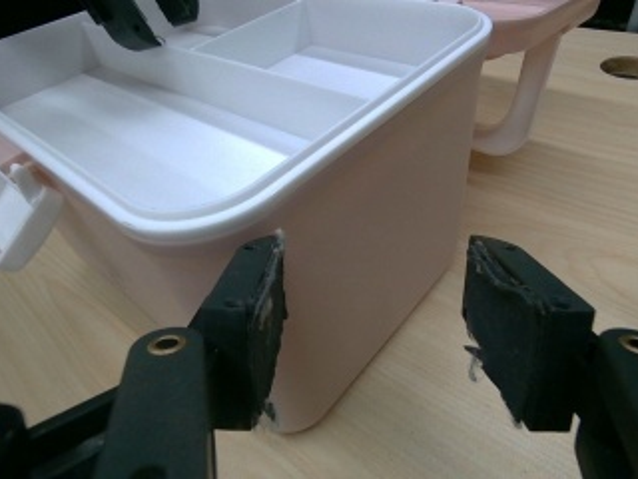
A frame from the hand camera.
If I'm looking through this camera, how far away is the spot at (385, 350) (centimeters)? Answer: 21.5
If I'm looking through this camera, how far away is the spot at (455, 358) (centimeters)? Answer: 20.7
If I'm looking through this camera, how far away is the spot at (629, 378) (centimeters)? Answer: 5.8
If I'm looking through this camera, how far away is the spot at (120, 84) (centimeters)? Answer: 23.8
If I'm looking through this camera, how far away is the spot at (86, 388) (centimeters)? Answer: 22.5
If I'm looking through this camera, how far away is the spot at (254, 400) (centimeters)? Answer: 7.3
